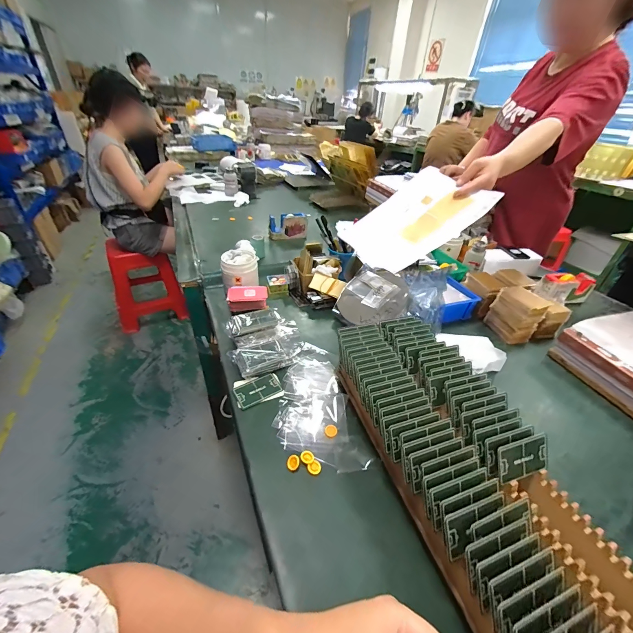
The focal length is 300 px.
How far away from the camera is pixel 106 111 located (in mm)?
1483

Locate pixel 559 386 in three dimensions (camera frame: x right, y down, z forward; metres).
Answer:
(0.500, 0.145, 0.612)

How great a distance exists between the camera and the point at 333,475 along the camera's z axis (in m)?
0.45

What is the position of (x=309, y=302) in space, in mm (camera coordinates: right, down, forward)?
(-19, -38, 806)

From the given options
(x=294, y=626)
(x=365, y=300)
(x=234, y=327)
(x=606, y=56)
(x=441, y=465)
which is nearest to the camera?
(x=294, y=626)

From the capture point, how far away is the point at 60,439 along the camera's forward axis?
50.25 inches

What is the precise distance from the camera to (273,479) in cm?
44.5

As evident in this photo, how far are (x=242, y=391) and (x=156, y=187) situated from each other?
4.746 feet

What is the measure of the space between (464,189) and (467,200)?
0.081ft

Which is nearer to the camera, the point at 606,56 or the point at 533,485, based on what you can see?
the point at 533,485

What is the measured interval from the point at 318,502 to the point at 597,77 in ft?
3.84

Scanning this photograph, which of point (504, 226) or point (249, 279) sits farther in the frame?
point (504, 226)

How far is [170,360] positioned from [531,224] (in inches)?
71.52

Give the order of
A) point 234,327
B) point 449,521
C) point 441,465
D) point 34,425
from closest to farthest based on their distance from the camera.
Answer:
point 449,521
point 441,465
point 234,327
point 34,425

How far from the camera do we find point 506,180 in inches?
42.49

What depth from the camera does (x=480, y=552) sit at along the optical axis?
291 mm

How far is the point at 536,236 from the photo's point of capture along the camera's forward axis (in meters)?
1.15

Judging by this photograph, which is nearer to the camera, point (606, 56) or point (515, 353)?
point (515, 353)

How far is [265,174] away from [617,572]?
1876 millimetres

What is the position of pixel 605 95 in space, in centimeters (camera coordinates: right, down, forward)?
(77.1, -59.0, 79.5)

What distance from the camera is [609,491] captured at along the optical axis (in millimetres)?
452

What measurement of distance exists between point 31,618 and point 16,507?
1308mm

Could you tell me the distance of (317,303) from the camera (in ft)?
2.60
